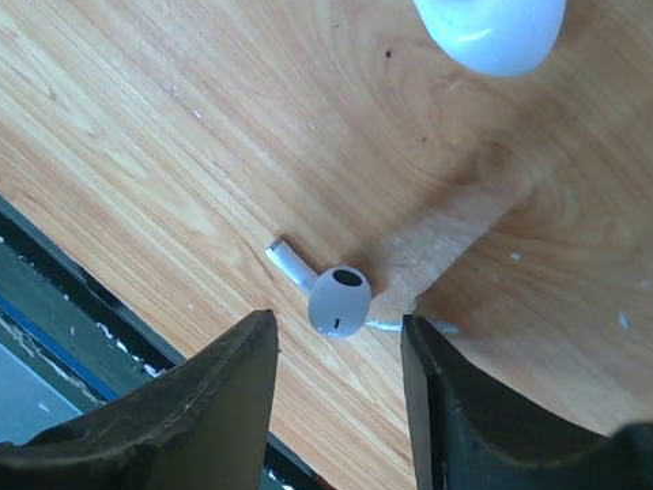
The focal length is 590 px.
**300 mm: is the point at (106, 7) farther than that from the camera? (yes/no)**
No.

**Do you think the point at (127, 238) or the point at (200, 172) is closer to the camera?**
point at (200, 172)

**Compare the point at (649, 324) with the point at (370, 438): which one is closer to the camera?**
point at (649, 324)

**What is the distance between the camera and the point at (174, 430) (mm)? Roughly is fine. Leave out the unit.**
78

